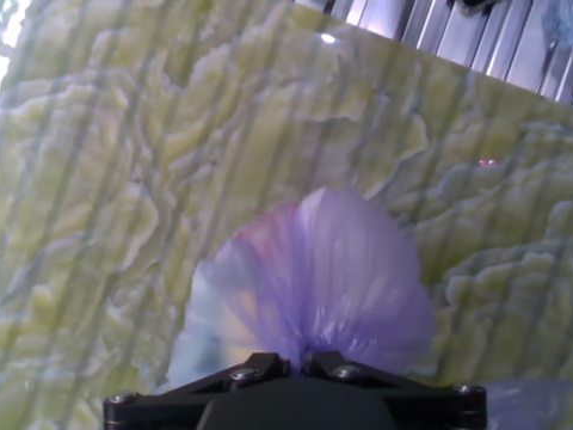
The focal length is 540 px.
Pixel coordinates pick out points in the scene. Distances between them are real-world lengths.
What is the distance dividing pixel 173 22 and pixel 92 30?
0.276ft

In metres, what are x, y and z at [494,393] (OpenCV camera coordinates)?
(0.223, 0.191, 0.574)

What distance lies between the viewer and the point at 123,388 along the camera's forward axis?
0.580 metres

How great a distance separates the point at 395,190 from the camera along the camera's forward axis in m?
0.574

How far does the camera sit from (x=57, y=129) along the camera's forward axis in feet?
1.881

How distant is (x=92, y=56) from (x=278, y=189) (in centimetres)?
23.8

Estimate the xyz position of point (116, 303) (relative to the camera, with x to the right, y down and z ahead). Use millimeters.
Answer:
(-179, 94, 578)

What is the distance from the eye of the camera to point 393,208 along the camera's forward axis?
1.888 ft

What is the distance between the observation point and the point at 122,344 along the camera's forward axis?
1.899ft

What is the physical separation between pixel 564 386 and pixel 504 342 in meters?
0.081

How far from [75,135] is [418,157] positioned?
0.362 metres

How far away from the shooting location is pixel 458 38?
1.874 feet

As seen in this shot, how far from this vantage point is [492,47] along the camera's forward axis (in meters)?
0.571

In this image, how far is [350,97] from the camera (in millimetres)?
571

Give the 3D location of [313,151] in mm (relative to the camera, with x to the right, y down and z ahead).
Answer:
(29, -68, 573)

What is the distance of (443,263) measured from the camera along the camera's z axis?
0.576m

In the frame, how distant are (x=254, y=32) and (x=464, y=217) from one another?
11.74 inches

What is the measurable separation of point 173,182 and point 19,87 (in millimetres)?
185
